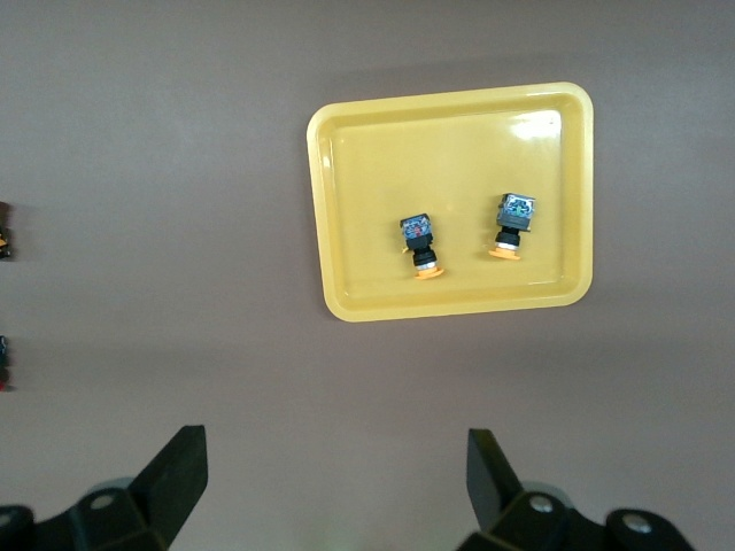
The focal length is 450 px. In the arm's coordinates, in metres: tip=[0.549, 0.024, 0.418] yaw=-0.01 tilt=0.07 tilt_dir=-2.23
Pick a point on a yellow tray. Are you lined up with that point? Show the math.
Yellow tray: pixel (392, 160)
Where the gripper would land: (371, 269)
Offset right in the image ~ 0.028 m
Offset up in the image ~ 0.136 m
Image right, in the arm's axes = (cos(yaw), sin(yaw)) = (cos(-0.01), sin(-0.01)) = (1.000, -0.010)
Image up, in the arm's axes = (-sin(yaw), cos(yaw)) = (0.010, 1.000)
Move = offset right * image right + offset up * image up = 0.028 * (1.000, -0.010) + 0.136 * (0.010, 1.000) = (0.029, 0.136) m
New position = tip + move = (0.549, 0.024) + (0.029, 0.136) = (0.578, 0.160) m
Length of the move = sqrt(0.029**2 + 0.136**2) = 0.139 m
Lined up (within 0.02 m)? 0.139 >= 0.02, so no
